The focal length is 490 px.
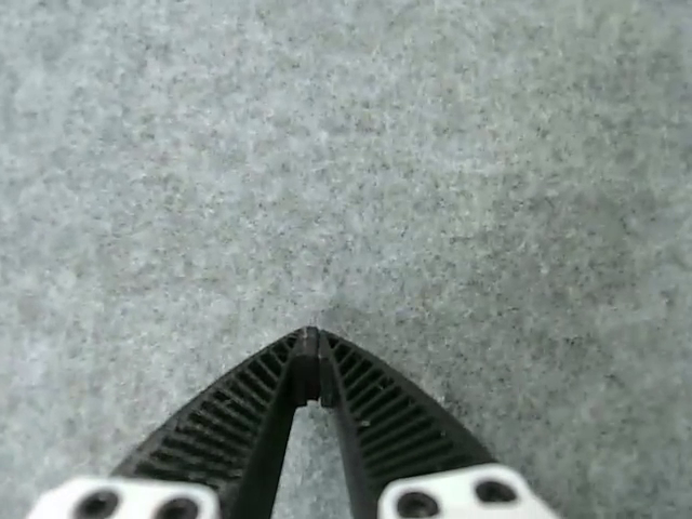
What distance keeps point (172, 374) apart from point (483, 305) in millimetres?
86

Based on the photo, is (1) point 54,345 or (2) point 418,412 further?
(1) point 54,345

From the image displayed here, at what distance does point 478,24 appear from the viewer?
13.7 cm

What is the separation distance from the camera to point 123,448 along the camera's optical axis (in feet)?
0.438

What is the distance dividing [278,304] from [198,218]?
3.3 cm

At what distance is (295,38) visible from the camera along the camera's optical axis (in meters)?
0.141

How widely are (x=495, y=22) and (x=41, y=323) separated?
15.2 centimetres

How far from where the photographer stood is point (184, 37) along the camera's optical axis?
144 millimetres

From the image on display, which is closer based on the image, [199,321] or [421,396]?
[421,396]

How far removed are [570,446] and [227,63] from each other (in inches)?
5.42

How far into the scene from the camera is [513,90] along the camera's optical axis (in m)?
0.134

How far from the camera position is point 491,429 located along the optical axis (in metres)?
0.126

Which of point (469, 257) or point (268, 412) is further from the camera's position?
point (469, 257)

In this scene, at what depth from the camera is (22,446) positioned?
0.136 m

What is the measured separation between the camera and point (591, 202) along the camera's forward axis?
5.09 inches

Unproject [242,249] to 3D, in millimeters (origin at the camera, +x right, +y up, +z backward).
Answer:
(-25, 1, -136)

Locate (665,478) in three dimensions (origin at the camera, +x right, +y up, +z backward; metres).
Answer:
(0.082, -0.055, -0.121)

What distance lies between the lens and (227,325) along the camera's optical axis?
0.134 m

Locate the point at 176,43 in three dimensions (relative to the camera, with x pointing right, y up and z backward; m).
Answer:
(-0.046, 0.061, -0.144)

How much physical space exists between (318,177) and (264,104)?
2.7 centimetres

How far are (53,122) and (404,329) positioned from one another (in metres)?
0.118
